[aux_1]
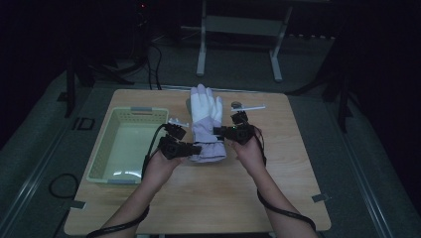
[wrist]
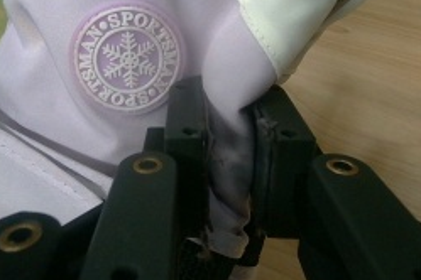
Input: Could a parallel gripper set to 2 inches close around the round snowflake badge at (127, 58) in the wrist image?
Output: yes
